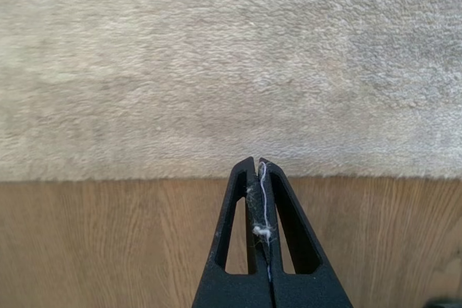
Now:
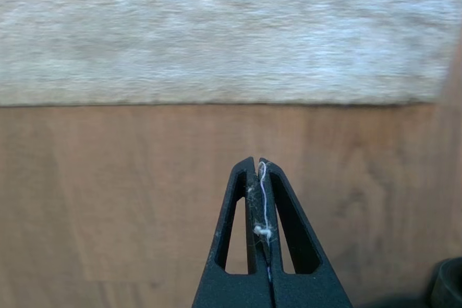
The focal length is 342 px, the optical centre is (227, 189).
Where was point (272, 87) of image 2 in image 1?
[401, 164]
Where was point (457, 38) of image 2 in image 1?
out of view
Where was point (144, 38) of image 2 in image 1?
[277, 116]
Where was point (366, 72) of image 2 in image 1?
out of view
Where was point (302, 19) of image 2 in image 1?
[442, 100]
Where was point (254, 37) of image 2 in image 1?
[390, 116]
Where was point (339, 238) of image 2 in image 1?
[433, 290]
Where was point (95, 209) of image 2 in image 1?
[196, 270]
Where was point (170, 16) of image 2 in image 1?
[308, 96]
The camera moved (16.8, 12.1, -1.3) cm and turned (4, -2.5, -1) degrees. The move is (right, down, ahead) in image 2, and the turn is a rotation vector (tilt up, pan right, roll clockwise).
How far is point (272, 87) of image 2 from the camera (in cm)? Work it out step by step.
Same point in image 1: (401, 164)
Lens distortion: small
With the camera's turn undone = (401, 164) rotated by (-4, 2.5, 1) degrees = (420, 191)
Parallax in x = 420 - 272 = 148 px
Pixels from centre = 420 - 227 = 193 px
Depth = (focal length × move right - pixels from centre × move ahead) / parallax = (342 × 16.8 - 193 × (-1.3)) / 148 = (5745.6 - (-250.9)) / 148 = 5996.5 / 148 = 40.5 cm
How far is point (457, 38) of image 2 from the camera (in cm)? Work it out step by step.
Same point in image 1: out of view, so can't triangulate
Depth by eye ≈ 38.3 cm
